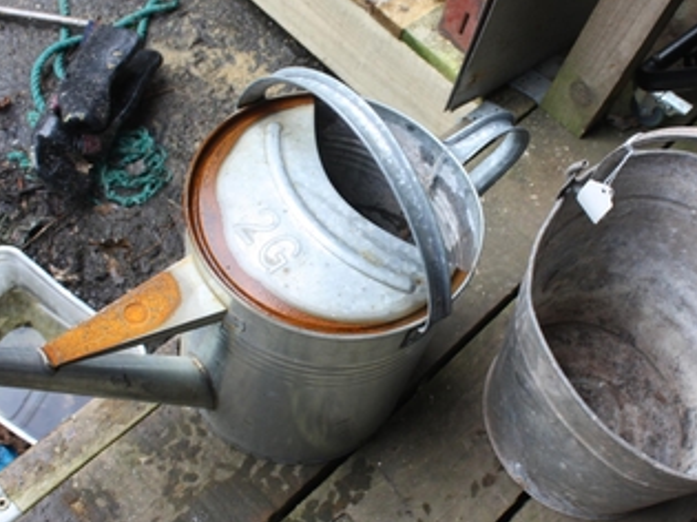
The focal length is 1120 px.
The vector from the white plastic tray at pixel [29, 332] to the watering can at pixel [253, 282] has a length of 0.58 m.
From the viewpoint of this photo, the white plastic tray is 1.30 m away.
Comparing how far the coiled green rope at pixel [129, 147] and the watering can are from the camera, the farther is the coiled green rope.
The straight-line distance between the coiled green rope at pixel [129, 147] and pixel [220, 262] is 0.77 m.
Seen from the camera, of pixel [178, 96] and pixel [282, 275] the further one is pixel [178, 96].
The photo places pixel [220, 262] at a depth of 0.83 m.
